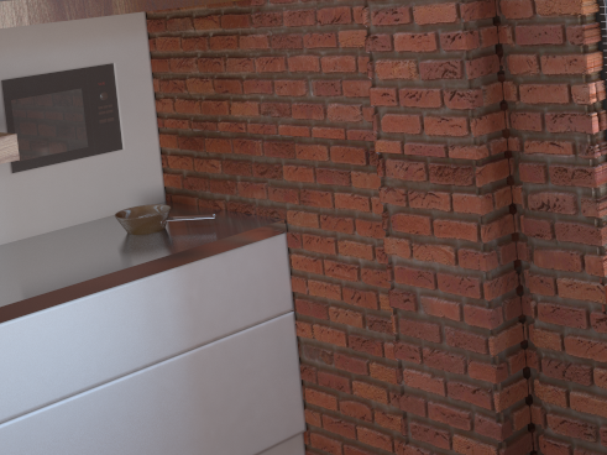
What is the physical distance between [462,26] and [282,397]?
62.9 inches

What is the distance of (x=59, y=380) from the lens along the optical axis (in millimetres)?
3313

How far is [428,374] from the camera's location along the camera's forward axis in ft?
10.8

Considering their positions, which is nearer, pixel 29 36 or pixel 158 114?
pixel 29 36

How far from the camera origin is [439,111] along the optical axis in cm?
301

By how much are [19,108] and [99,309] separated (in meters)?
0.93

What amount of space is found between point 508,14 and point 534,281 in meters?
0.75

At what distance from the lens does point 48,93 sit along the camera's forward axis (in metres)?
3.96

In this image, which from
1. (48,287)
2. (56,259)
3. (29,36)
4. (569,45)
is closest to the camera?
(569,45)

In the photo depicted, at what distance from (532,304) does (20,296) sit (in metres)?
1.46

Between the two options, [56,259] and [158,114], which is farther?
[158,114]

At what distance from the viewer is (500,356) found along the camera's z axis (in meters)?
3.10

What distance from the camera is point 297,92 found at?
3.62m

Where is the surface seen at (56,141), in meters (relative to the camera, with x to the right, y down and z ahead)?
(-0.90, -0.31, 4.00)

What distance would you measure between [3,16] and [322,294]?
141cm

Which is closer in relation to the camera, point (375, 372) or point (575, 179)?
point (575, 179)

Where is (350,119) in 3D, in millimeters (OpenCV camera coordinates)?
(149, -342, 3462)

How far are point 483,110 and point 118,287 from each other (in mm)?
1246

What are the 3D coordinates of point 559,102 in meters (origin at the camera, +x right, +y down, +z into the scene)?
(0.68, -0.33, 2.85)

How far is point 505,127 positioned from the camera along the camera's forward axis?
300cm

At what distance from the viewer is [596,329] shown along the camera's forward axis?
2948mm

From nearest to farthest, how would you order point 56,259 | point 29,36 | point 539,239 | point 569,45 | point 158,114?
point 569,45
point 539,239
point 56,259
point 29,36
point 158,114

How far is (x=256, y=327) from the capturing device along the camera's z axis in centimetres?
379
